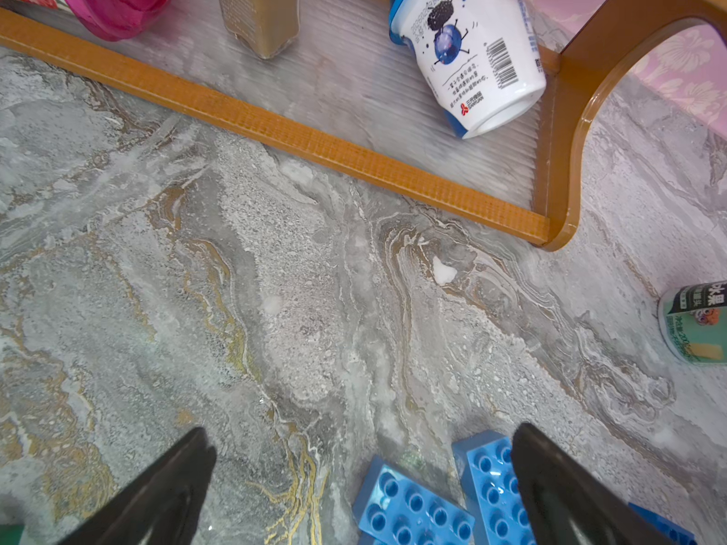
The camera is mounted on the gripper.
Prompt: need the TCP aimed at the blue brick at x=402, y=513, camera frame up or down?
Response: Down

Prompt: Is the gripper going to be short of the blue brick at x=402, y=513 even after moving 0.8 inches in the direction it points?
Response: Yes

Prompt: Exercise: find the lateral displacement from the fingertips to the blue brick at x=402, y=513.
Response: 0.8 inches to the right

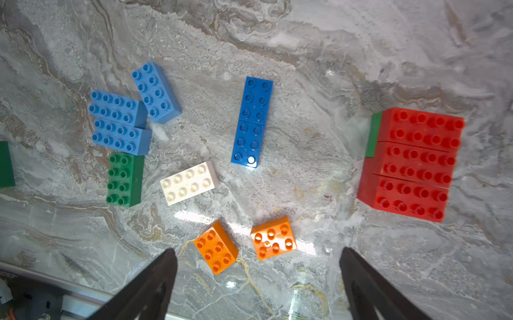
Prompt: need the TCP aimed at the red block at x=430, y=130, camera frame up or down?
Response: Up

Prompt: Is the gripper going to be short of the red block at x=430, y=130 even after moving 2 inches in the direction it points?
Response: Yes

Prompt: Exercise: find the lateral displacement from the fingertips to the red block at x=430, y=130.
Response: 6.5 inches to the right

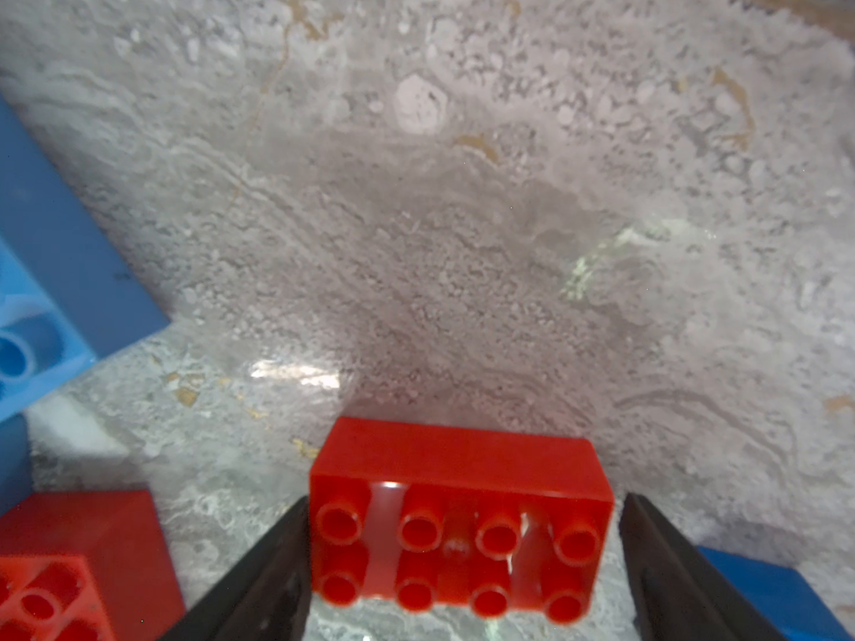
Prompt: need the TCP aimed at the blue brick at x=29, y=300, camera frame up or down?
Response: Up

Prompt: Exercise: find the lateral displacement from the fingertips to the blue brick at x=29, y=300.
Response: 3.1 inches to the left

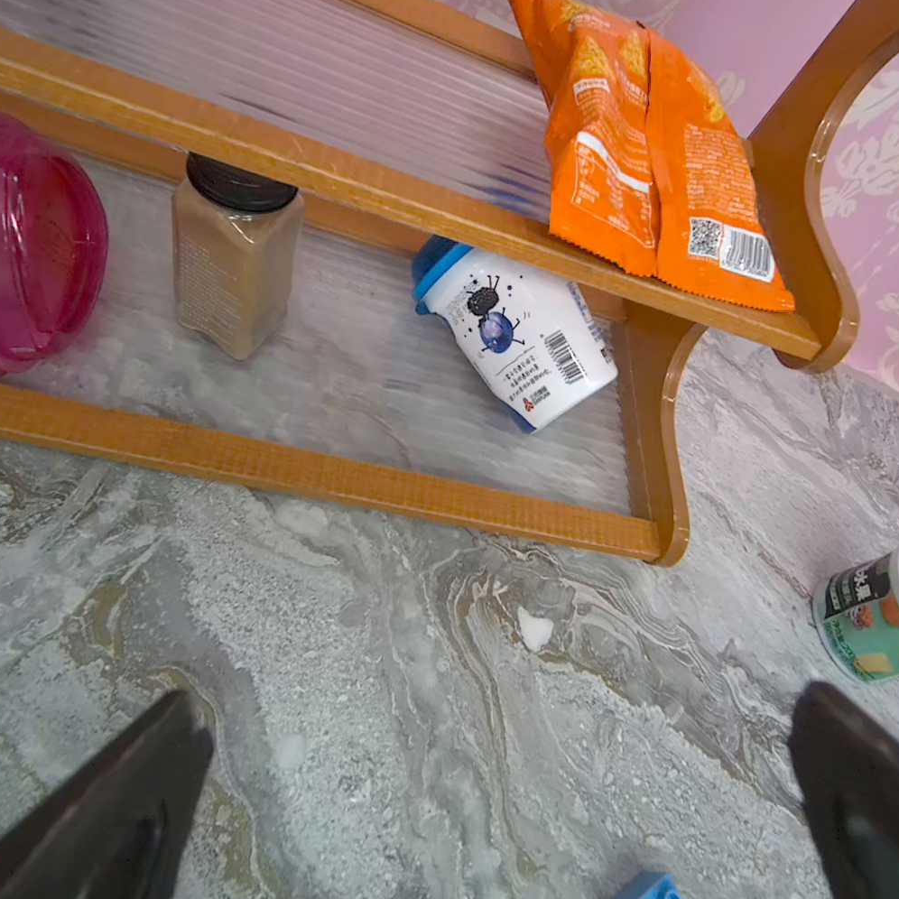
Prompt: need the TCP aimed at the orange snack packet at x=588, y=46, camera frame up or down?
Response: Up

Prompt: Exercise: find the lateral displacement from the fingertips to the rack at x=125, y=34.
Response: 5.2 inches to the left

